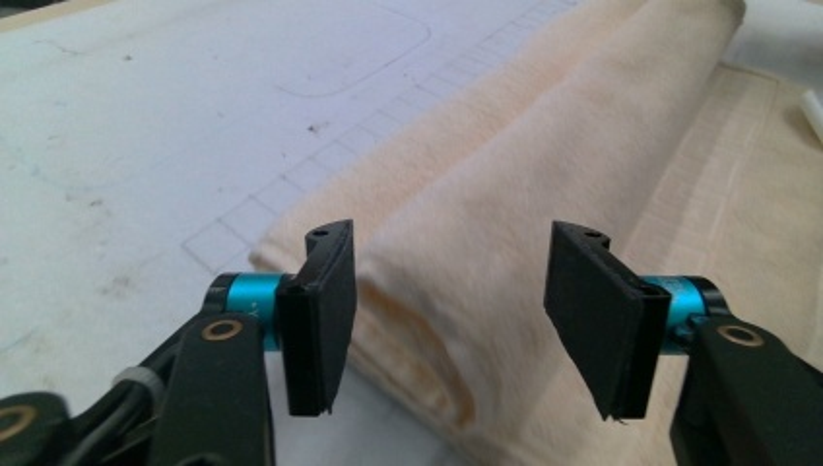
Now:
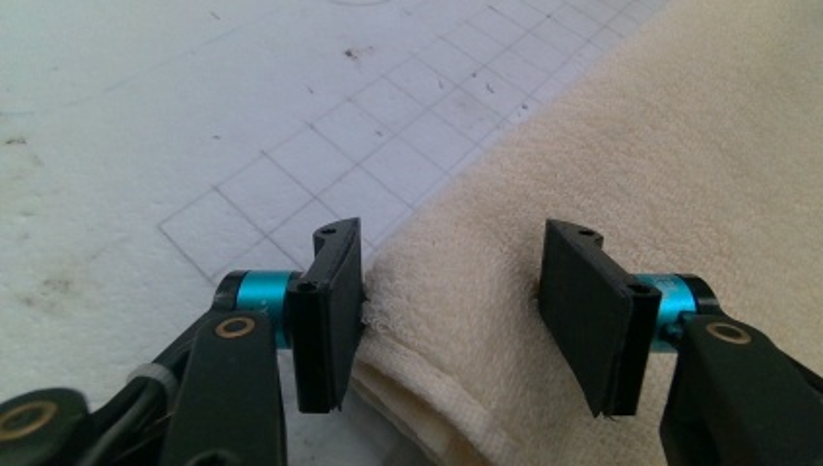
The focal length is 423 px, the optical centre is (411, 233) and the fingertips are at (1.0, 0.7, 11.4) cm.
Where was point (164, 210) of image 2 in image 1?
[185, 235]
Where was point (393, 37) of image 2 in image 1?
[343, 114]
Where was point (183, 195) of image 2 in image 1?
[198, 225]
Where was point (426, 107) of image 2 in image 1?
[364, 158]
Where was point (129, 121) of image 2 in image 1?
[164, 184]
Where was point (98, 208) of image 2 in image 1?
[144, 237]
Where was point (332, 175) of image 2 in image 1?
[299, 208]
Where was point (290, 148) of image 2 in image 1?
[269, 192]
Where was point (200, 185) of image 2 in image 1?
[209, 219]
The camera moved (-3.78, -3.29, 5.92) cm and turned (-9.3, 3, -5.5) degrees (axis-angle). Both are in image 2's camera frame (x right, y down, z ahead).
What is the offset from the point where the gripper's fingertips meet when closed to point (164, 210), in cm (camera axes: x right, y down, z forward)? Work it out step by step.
In image 1: (185, 235)
Lens distortion: small
Without the rotation = (185, 235) rotated by (9.3, -3, 5.5) degrees = (156, 141)
Parallax in y = 141 - 210 = -69 px
Pixels from centre = 141 - 233 = -92 px
Depth = (focal length * move down - pixels from centre * move ahead) / parallax = (423 * (-3.29) - (-92) * 5.92) / (-69) = (-1391.67 - (-544.64)) / (-69) = -847.03 / (-69) = 12.3 cm
Right of the camera = (x - centre x) * depth / focal length = (164 - 411) * 12.3 / 423 = -7.2 cm
Down from the camera = (y - centre y) * depth / focal length = (210 - 233) * 12.3 / 423 = -0.7 cm
From the fingertips = (right, down, depth) - fingertips = (-7.2, -0.7, 12.3) - (1.0, 0.7, 11.4) = (-8.2, -1.4, 0.9) cm
Is that point where the fingertips would close? no
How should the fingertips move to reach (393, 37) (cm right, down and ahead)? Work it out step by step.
In image 1: (343, 114)
Lens distortion: small
Without the rotation = (343, 114) rotated by (9.3, -3, 5.5) degrees = (331, 26)
Parallax in x = 331 - 393 = -62 px
Pixels from centre = 331 - 411 = -80 px
Depth = (focal length * move right - pixels from centre * move ahead) / parallax = (423 * (-3.78) - (-80) * 5.92) / (-62) = (-1598.94 - (-473.6)) / (-62) = -1125.34 / (-62) = 18.2 cm
Right of the camera = (x - centre x) * depth / focal length = (393 - 411) * 18.2 / 423 = -0.8 cm
Down from the camera = (y - centre y) * depth / focal length = (37 - 233) * 18.2 / 423 = -8.4 cm
From the fingertips = (right, down, depth) - fingertips = (-0.8, -8.4, 18.2) - (1.0, 0.7, 11.4) = (-1.8, -9.1, 6.8) cm
Is that point where the fingertips would close? no
